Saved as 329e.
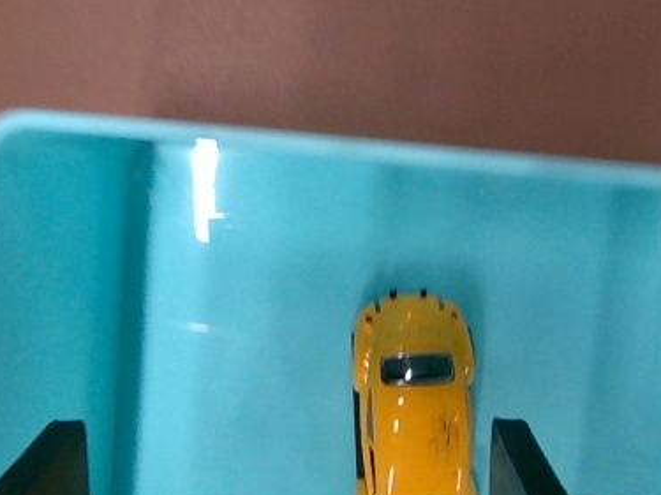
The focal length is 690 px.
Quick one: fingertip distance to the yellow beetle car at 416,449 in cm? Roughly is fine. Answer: 8 cm
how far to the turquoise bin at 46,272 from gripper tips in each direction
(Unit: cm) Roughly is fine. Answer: left by 8 cm, then up by 3 cm, then forward by 5 cm
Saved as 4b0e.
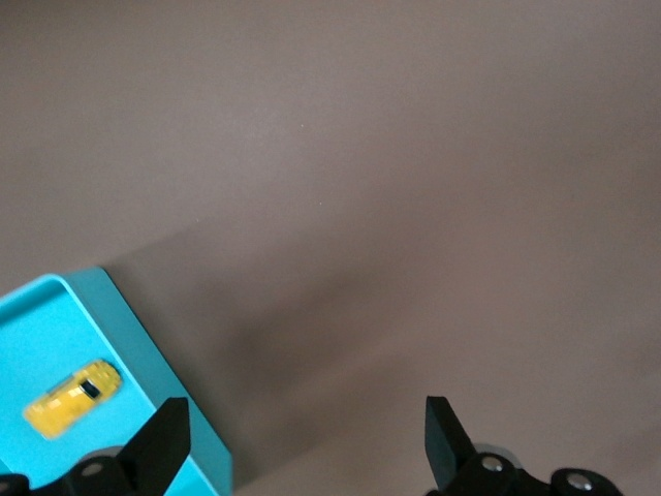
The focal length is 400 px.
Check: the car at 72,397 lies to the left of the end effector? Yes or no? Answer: yes
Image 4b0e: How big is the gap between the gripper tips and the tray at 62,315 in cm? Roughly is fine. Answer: 43 cm
